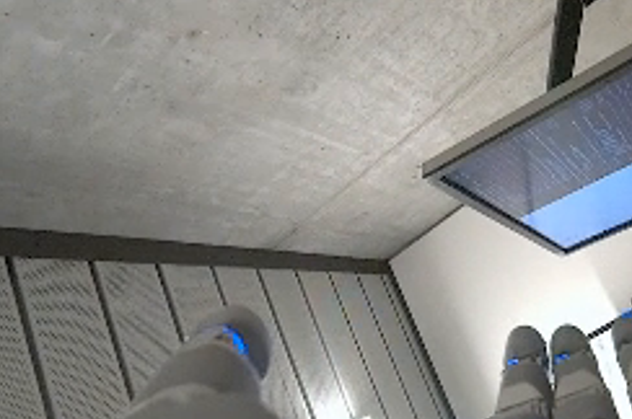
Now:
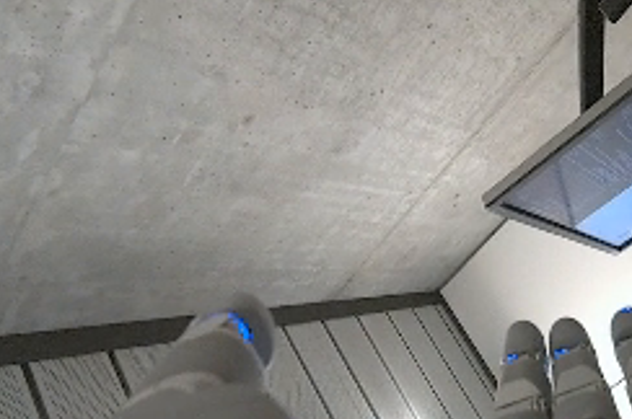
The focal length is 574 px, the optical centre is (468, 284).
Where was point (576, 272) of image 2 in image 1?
[525, 268]
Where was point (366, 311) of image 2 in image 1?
[306, 268]
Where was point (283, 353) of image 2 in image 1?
[207, 294]
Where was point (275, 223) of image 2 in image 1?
[215, 155]
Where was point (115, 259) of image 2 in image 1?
[23, 158]
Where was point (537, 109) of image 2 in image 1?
[513, 94]
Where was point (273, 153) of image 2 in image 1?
[218, 79]
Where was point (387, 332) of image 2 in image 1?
[325, 293]
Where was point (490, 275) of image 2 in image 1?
[441, 255]
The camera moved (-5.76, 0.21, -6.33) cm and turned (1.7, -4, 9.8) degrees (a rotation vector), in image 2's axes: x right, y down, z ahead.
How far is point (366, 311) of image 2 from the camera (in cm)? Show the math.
In image 1: (306, 268)
Lens distortion: small
Corrected for the turn = (306, 268) rotated by (-1.7, 4, -9.8) degrees = (349, 309)
Parallax in x = 349 - 366 = -17 px
Pixels from centre = 349 - 468 = -119 px
Depth = (focal length * move right - pixels from centre * move ahead) / parallax = (574 * (-5.76) - (-119) * (-6.33)) / (-17) = (-3306.24 - 753.27) / (-17) = -4059.51 / (-17) = 238.8 cm
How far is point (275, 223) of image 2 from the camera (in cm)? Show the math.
In image 1: (215, 155)
Lens distortion: small, but non-square pixels can throw off triangulation
Depth by eye: about 168.7 cm
